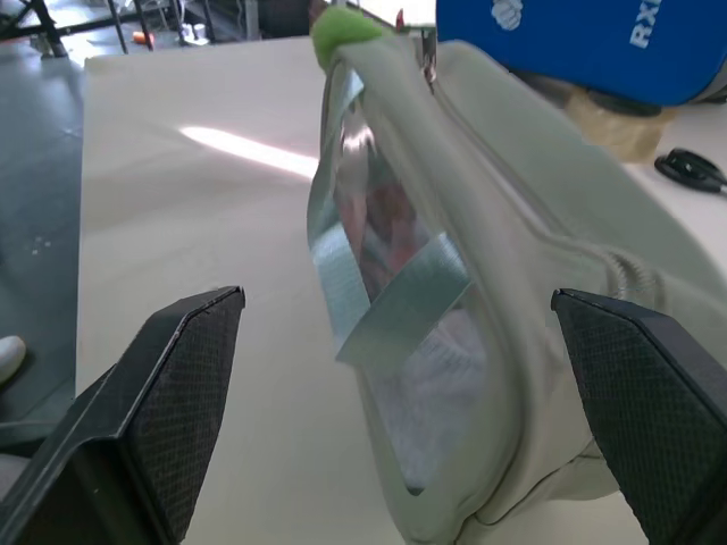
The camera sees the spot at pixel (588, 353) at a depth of 8.9 cm.
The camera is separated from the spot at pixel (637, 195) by 16.2 cm.
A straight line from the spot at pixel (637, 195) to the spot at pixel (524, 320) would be 8.7 cm long.
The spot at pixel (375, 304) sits 16.2 cm from the camera.
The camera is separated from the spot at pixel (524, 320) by 11.3 cm.
